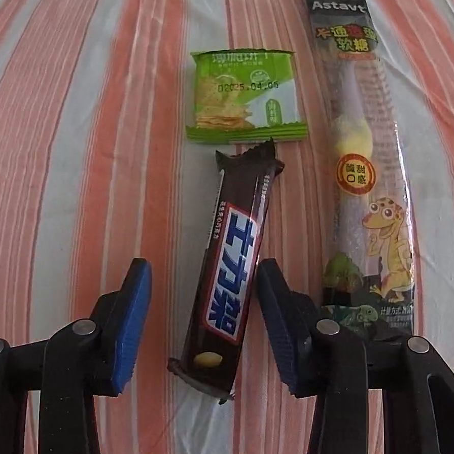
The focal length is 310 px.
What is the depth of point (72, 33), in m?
0.216
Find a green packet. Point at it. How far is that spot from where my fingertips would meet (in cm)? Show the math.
Where the fingertips would meet: pixel (201, 272), depth: about 12.9 cm
Green packet: pixel (244, 88), depth: about 15.0 cm
Ahead = object depth - fingertip depth = 15.0 - 12.9 = 2.1 cm
Right of the fingertips: about 2.1 cm
Down from the fingertips: about -8.5 cm
Total distance = sqrt(ahead^2 + right^2 + down^2) = sqrt(2.1^2 + 2.1^2 + (-8.5)^2) = 9.0 cm
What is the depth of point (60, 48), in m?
0.212
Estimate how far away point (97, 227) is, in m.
0.151
